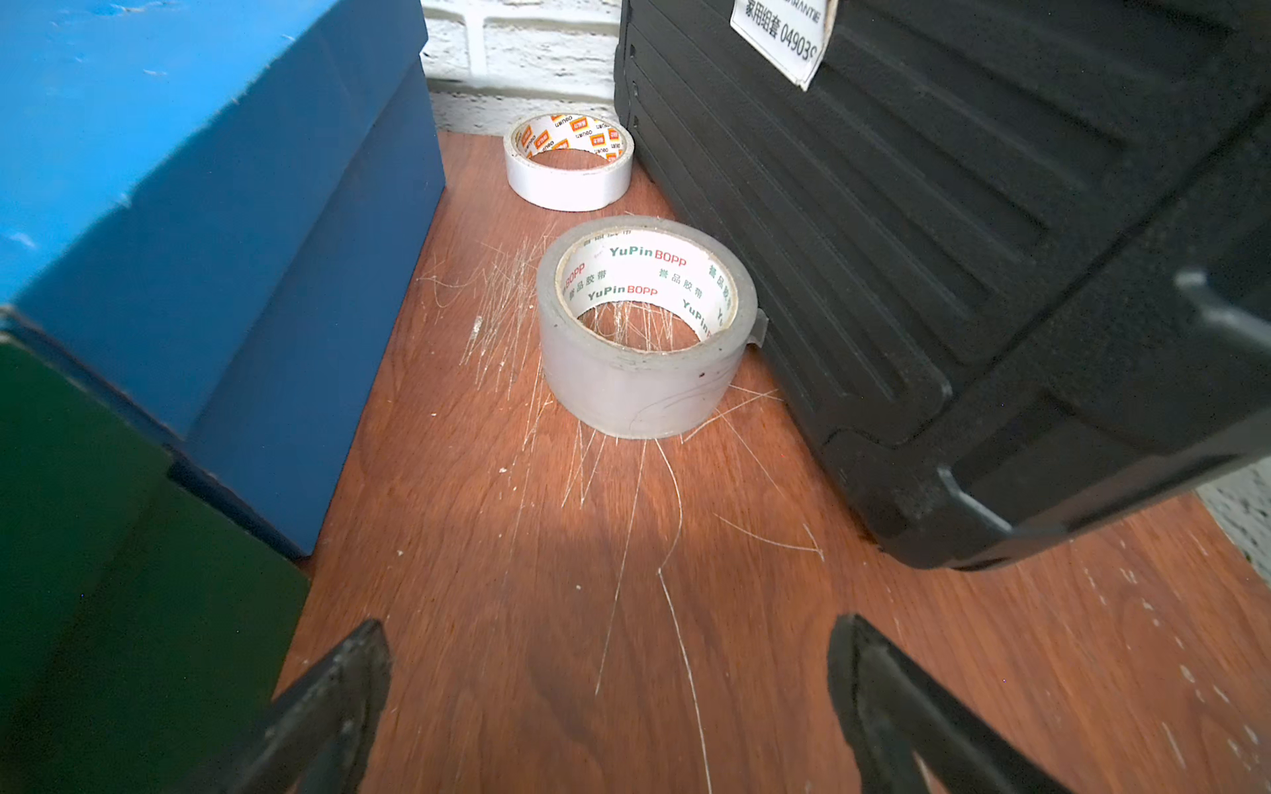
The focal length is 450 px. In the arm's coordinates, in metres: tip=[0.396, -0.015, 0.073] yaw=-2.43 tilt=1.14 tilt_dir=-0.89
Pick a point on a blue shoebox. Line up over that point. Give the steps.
Blue shoebox: at (187, 122)
Going straight down, the gripper lands at: (603, 689)
Offset right in the image ≈ -0.107 m
Offset up in the image ≈ 0.091 m
Image right, in the arm's axes = (cos(yaw), sin(yaw)) = (cos(-2.43), sin(-2.43)) = (-0.757, -0.653)
Image up, in the arm's axes = (-sin(yaw), cos(yaw)) = (0.653, -0.757)
Move = offset right × image right + offset up × image up = -0.107 × (-0.757, -0.653) + 0.091 × (0.653, -0.757) = (0.140, 0.001) m
New position = tip + move = (0.396, -0.015) + (0.140, 0.001) = (0.536, -0.014) m
Distance to move = √(0.140² + 0.001²) = 0.140 m
Lined up before the move (within 0.02 m)? 0.140 ≥ 0.02, so no
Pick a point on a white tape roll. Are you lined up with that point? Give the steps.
White tape roll: at (642, 395)
Going straight down, the gripper lands at: (603, 689)
Offset right in the image ≈ 0.010 m
Offset up in the image ≈ 0.090 m
Image right, in the arm's axes = (cos(yaw), sin(yaw)) = (cos(-2.43), sin(-2.43)) = (-0.757, -0.653)
Image up, in the arm's axes = (-sin(yaw), cos(yaw)) = (0.653, -0.757)
Move = offset right × image right + offset up × image up = 0.010 × (-0.757, -0.653) + 0.090 × (0.653, -0.757) = (0.051, -0.075) m
New position = tip + move = (0.396, -0.015) + (0.051, -0.075) = (0.447, -0.090) m
Distance to move = √(0.051² + (-0.075)²) = 0.091 m
Lined up (within 0.02 m)? 0.091 ≥ 0.02, so no
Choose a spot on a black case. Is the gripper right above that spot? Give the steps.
Black case: at (990, 216)
Going straight down, the gripper lands at: (603, 689)
Offset right in the image ≈ 0.085 m
Offset up in the image ≈ 0.081 m
Image right, in the arm's axes = (cos(yaw), sin(yaw)) = (cos(-2.43), sin(-2.43)) = (-0.757, -0.653)
Image up, in the arm's axes = (-sin(yaw), cos(yaw)) = (0.653, -0.757)
Move = offset right × image right + offset up × image up = 0.085 × (-0.757, -0.653) + 0.081 × (0.653, -0.757) = (-0.011, -0.117) m
New position = tip + move = (0.396, -0.015) + (-0.011, -0.117) = (0.385, -0.132) m
Distance to move = √((-0.011)² + (-0.117)²) = 0.118 m
Lined up (within 0.02 m)? 0.118 ≥ 0.02, so no
